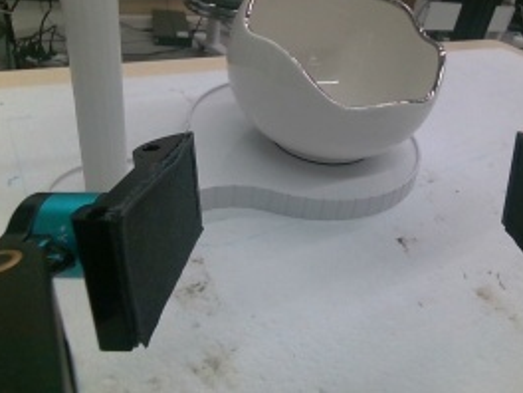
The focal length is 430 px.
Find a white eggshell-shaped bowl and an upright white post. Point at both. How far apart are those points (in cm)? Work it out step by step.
White eggshell-shaped bowl: at (337, 74), depth ≈ 32.6 cm
Upright white post: at (92, 44), depth ≈ 17.5 cm
Gap in the image plane ≈ 10.9 cm
Depth gap = 32.6 − 17.5 = 15.1 cm
Distance = √(gap in the image plane² + depth gap²) = √(10.9² + 15.1²) = 18.6 cm
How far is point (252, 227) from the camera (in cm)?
23.9
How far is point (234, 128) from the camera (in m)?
0.30
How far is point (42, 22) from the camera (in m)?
1.93
